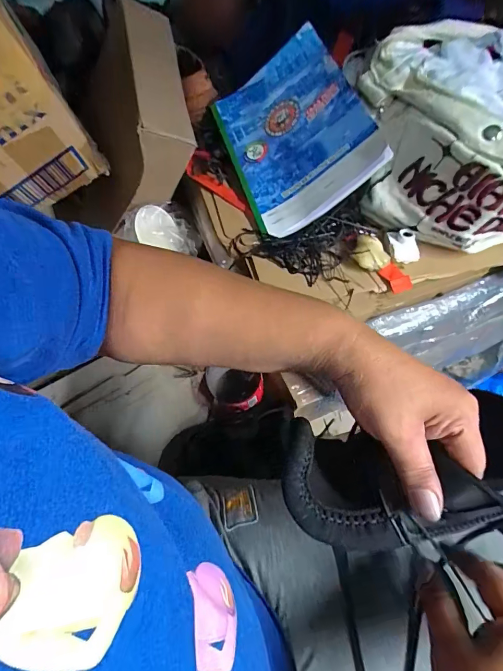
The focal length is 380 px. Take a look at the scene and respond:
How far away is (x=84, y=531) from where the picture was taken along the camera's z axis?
0.513 feet

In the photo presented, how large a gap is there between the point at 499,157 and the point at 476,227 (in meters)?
0.066

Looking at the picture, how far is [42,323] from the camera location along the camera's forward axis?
0.725ft

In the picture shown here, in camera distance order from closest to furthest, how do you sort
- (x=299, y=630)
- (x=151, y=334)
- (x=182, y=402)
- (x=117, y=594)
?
(x=117, y=594) → (x=151, y=334) → (x=299, y=630) → (x=182, y=402)

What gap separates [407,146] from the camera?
40.2cm

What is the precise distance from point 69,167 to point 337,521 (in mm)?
430

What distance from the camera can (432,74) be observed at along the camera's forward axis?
1.294 feet

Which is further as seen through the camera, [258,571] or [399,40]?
[399,40]

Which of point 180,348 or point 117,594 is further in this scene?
point 180,348

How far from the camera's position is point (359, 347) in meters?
0.242

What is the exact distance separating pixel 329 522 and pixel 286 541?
0.095 metres

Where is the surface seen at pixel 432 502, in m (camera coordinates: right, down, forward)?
(0.107, 0.099, 0.228)

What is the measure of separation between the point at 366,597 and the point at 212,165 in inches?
20.09

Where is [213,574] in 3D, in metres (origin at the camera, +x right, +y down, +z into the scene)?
(-0.023, 0.143, 0.229)

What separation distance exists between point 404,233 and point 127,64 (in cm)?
51.8

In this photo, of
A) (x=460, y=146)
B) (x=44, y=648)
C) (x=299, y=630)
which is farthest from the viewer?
(x=460, y=146)

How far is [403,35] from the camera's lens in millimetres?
406

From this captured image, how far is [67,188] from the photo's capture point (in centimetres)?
44.1

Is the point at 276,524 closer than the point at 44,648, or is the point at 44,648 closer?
the point at 44,648

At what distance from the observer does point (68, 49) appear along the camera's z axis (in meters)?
0.681

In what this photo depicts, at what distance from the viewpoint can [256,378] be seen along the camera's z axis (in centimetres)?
65.2

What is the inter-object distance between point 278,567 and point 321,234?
341mm

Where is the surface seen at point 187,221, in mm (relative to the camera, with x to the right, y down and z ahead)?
(-89, -158, 532)
